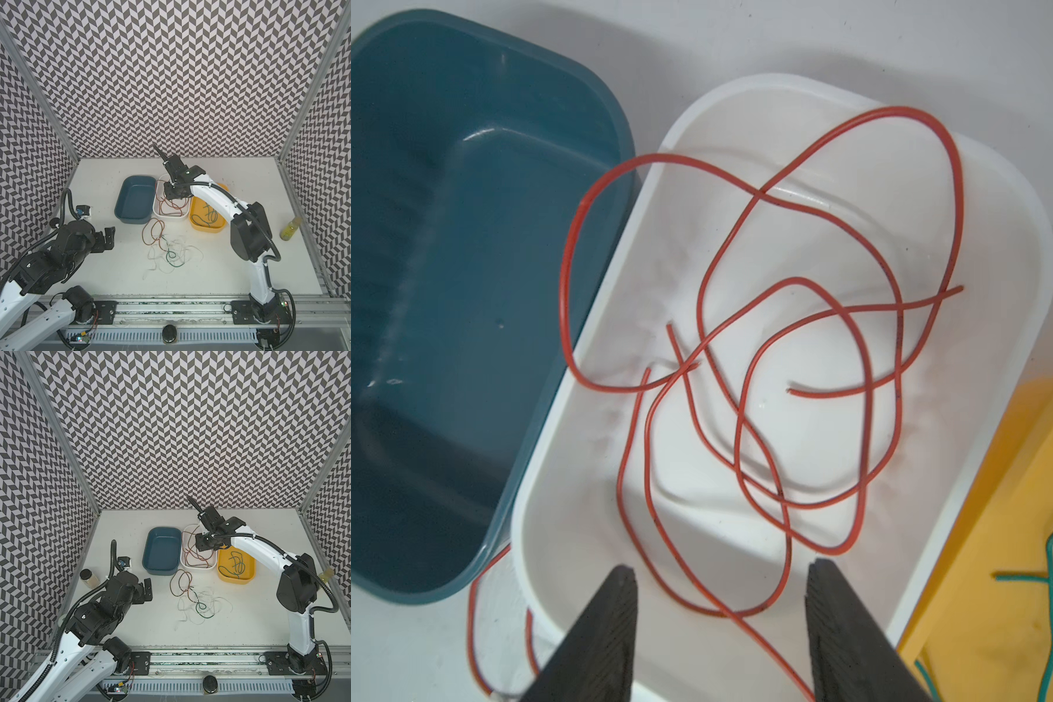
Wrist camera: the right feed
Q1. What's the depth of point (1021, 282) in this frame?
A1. 15.8 cm

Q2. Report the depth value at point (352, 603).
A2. 24.7 cm

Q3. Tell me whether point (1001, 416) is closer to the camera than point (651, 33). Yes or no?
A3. yes

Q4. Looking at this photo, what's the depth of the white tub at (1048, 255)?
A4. 14.7 cm

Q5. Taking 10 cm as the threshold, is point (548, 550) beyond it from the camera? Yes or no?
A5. yes

